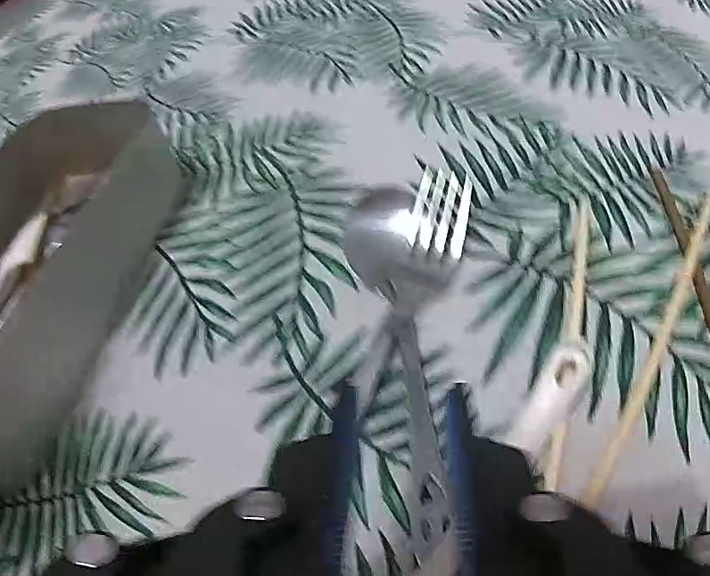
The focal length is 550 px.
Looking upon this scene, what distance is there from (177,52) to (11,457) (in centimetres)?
36.8

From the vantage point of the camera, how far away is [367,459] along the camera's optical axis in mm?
189

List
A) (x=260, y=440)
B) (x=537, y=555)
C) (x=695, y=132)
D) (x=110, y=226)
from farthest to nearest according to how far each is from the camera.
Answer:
1. (x=695, y=132)
2. (x=110, y=226)
3. (x=260, y=440)
4. (x=537, y=555)

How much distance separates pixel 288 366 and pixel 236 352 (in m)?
0.025

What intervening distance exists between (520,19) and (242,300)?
302 millimetres

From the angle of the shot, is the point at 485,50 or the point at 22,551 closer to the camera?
the point at 22,551

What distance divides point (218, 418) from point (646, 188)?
0.226 m

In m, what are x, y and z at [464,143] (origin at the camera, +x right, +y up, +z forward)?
(0.058, 0.078, 0.286)

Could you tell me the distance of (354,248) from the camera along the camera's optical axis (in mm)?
239

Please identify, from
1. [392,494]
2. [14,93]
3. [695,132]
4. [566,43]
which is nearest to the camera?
[392,494]

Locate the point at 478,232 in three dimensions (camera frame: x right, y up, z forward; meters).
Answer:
(0.056, 0.025, 0.245)

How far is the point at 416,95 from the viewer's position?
1.057 ft

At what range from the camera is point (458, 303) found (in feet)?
0.733

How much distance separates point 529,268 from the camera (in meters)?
0.228

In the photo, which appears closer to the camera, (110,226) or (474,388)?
(474,388)

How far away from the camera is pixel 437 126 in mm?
299

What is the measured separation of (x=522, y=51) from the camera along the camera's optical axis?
1.112 ft

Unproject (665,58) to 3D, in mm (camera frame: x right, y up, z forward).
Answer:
(215, 160, 315)

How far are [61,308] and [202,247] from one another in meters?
0.081

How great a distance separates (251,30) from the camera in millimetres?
429

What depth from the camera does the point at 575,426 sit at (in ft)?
0.592

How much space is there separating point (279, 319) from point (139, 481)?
0.297 feet
